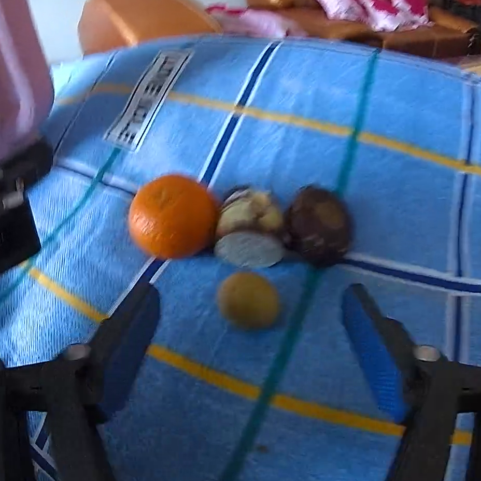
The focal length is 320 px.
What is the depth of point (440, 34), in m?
1.925
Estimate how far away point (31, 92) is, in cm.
16.3
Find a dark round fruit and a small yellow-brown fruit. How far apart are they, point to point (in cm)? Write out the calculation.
Dark round fruit: pixel (317, 225), depth ≈ 14.5 cm
Small yellow-brown fruit: pixel (250, 300), depth ≈ 12.8 cm
Gap in the image plane ≈ 4.3 cm
Depth gap = 14.5 - 12.8 = 1.7 cm
Distance = √(gap in the image plane² + depth gap²) = √(4.3² + 1.7²) = 4.6 cm
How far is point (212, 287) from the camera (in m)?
0.150
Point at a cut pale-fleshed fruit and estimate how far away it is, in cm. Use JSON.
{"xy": [250, 230], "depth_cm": 13.9}
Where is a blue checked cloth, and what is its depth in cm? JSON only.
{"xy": [426, 168], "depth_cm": 17.2}
